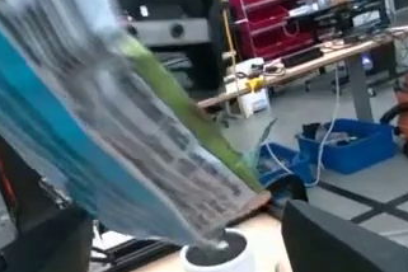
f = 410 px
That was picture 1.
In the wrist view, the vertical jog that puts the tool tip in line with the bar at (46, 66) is 43 millimeters up.
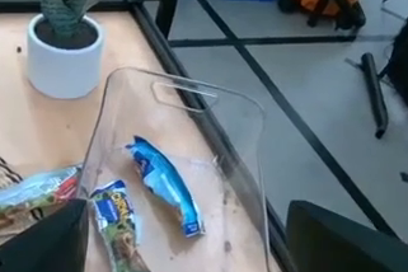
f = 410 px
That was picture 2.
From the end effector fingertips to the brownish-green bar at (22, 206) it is 297 millimeters.
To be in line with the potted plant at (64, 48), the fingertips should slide 113 millimeters to the left.
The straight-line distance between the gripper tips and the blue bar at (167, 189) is 318 millimeters.
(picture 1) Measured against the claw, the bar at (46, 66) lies left.
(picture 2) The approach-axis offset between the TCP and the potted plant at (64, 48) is 404 millimeters.
